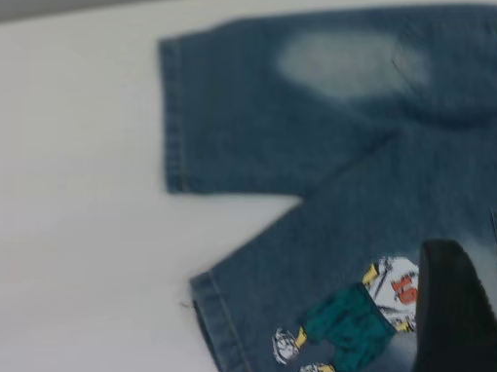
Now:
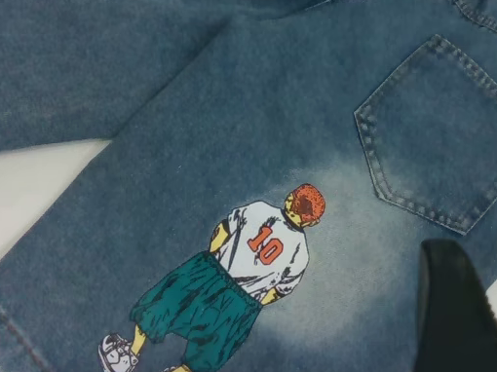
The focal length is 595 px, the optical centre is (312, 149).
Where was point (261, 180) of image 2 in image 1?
[408, 243]
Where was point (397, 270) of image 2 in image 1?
out of view
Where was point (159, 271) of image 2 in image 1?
[324, 290]
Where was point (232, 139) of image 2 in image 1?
[390, 210]
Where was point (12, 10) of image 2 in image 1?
[259, 109]
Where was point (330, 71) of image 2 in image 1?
[474, 176]
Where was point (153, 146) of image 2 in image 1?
[333, 205]
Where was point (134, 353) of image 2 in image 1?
[297, 346]
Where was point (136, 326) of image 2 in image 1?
[301, 328]
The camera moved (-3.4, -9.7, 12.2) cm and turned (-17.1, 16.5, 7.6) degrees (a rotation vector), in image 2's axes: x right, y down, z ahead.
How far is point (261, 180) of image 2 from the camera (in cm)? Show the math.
Match in image 1: (408, 243)
Lens distortion: small
With the camera's turn undone = (408, 243) rotated by (17.1, -16.5, -7.6) degrees = (234, 61)
Parallax in y = 61 − 180 = -119 px
Pixels from centre = 61 − 149 = -88 px
Depth = (focal length × move down − pixels from centre × move ahead) ÷ parallax = (595 × (-9.7) − (-88) × 12.2) ÷ (-119) = (-5771.5 − (-1073.6)) ÷ (-119) = -4697.9 ÷ (-119) = 39.5 cm
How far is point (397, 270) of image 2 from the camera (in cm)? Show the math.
Match in image 1: out of view, so can't triangulate
Depth by eye ≈ 40.6 cm
